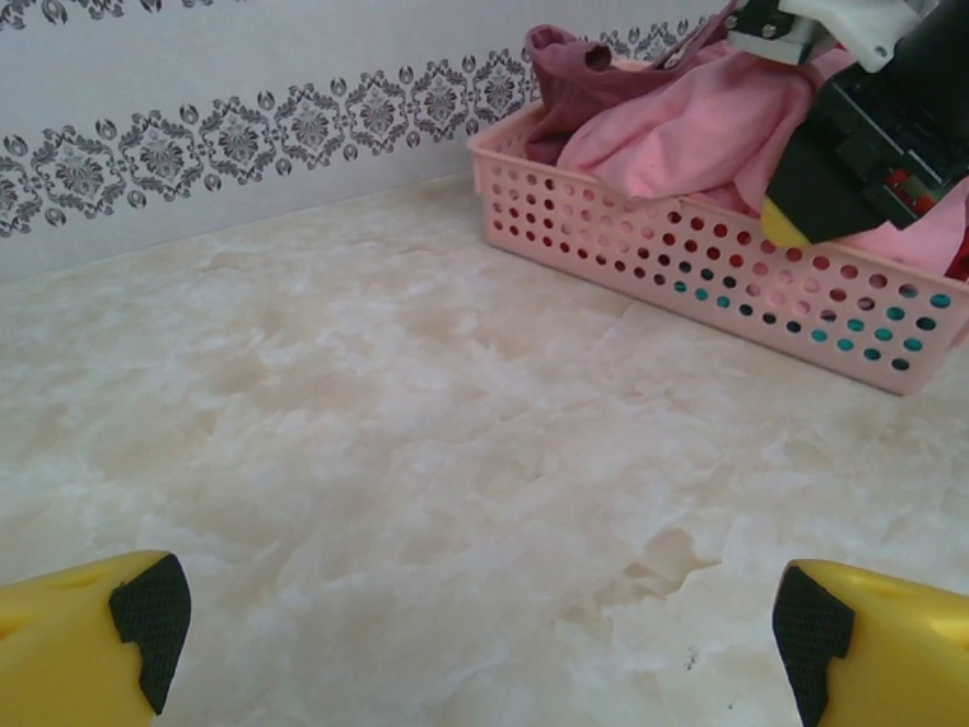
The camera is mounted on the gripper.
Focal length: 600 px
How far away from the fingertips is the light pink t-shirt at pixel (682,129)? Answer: approximately 31.4 cm
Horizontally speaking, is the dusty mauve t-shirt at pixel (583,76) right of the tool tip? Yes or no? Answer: yes
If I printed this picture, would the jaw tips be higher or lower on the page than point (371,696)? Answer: higher
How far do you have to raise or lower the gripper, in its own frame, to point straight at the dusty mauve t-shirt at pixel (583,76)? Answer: 7.3 cm up
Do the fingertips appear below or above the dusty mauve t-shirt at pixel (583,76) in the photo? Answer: below
